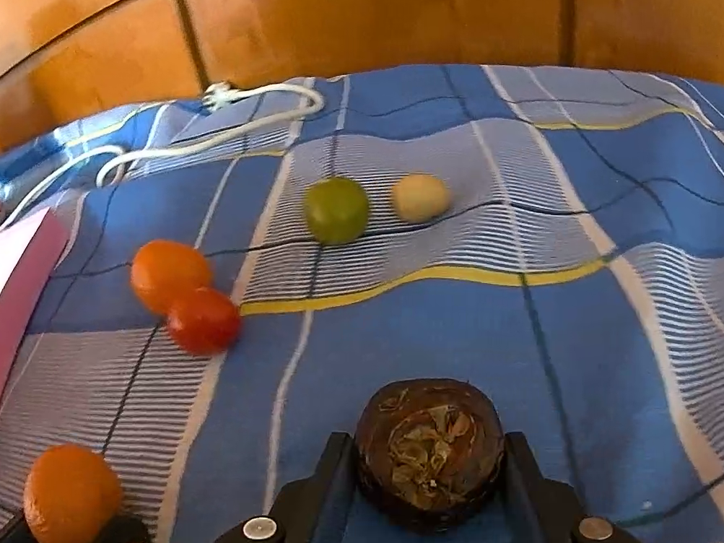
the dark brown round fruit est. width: 0.037 m
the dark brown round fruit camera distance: 0.104 m
